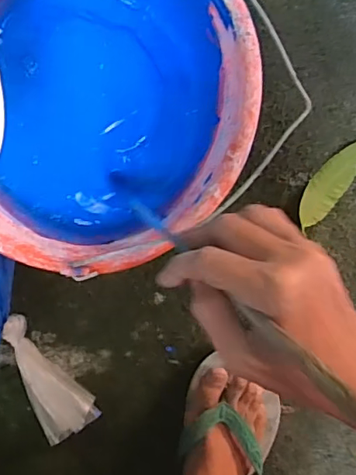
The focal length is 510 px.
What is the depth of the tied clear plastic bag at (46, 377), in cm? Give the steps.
Endpoints: (15, 313), (75, 433)
Physical span ≈ 13.7 cm
Span in pixels = √((75 - 15)² + (433 - 313)²) = 134 px
Distance from the camera = focal length × physical span / span in pixels = 510 × 13.7 / 134 = 52.1 cm
